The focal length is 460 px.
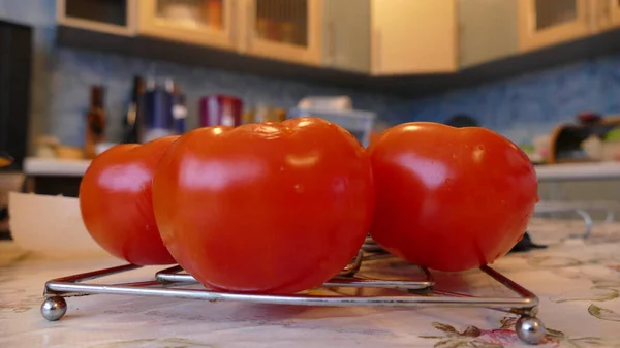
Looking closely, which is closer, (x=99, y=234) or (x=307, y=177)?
(x=307, y=177)

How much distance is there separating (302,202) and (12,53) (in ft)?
5.61

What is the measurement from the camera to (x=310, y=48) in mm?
2158

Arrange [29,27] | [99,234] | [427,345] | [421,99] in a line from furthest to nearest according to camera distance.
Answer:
[421,99] → [29,27] → [99,234] → [427,345]

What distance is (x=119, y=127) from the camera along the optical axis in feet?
6.75

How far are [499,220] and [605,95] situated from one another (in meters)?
2.17

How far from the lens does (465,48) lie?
7.39 feet

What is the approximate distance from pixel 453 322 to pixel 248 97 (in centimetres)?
222

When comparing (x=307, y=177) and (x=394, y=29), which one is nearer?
(x=307, y=177)

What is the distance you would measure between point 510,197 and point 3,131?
67.1 inches

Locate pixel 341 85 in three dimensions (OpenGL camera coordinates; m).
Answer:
(0.18, 0.50, -2.61)

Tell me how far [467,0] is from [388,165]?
7.37 feet

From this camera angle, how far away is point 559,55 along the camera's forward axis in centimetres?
204

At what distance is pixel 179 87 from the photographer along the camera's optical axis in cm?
217

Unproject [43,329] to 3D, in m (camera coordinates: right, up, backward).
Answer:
(-0.14, -0.08, -0.24)

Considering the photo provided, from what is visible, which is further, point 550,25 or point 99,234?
point 550,25

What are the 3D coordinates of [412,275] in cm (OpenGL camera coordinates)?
(8, -8, -37)

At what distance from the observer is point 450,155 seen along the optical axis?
28cm

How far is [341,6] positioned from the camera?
7.40 feet

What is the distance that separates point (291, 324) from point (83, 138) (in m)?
2.00

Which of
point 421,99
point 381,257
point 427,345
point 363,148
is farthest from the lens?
point 421,99

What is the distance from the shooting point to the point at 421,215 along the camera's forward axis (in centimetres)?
28

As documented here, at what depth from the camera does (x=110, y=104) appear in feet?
6.68
